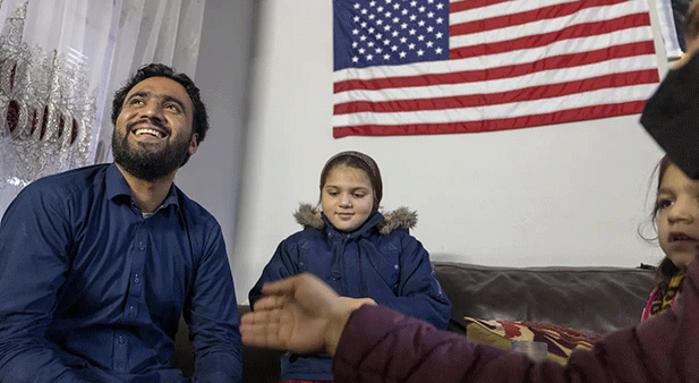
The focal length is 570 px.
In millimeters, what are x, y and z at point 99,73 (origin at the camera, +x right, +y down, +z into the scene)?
(-927, -438, 2119)

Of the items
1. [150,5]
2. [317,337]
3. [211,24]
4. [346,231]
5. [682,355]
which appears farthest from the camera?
[211,24]

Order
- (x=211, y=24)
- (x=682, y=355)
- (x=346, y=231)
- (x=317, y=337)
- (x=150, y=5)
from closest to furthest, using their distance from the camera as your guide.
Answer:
(x=682, y=355) < (x=317, y=337) < (x=346, y=231) < (x=150, y=5) < (x=211, y=24)

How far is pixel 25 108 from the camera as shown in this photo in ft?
5.93

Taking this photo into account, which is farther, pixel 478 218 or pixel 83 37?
pixel 478 218

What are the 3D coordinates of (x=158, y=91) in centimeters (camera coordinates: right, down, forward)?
(-56, -29, 167)

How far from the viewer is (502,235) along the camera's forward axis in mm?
2532

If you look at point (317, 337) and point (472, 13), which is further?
point (472, 13)

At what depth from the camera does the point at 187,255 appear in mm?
1506

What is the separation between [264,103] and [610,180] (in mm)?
1768

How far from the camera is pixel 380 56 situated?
2864mm

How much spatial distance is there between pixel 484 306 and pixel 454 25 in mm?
1462

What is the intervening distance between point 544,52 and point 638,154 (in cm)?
61

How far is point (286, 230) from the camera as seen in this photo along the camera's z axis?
114 inches

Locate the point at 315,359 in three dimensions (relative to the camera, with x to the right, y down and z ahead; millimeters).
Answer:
(-97, 479, 1627)

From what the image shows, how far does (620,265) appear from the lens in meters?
2.33

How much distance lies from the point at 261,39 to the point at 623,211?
6.78 feet

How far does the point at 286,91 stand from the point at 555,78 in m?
1.37

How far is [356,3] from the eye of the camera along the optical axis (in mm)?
2947

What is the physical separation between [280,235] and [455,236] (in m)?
0.89

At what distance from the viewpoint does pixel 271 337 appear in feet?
2.11

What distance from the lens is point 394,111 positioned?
110 inches

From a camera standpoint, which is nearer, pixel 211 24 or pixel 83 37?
pixel 83 37
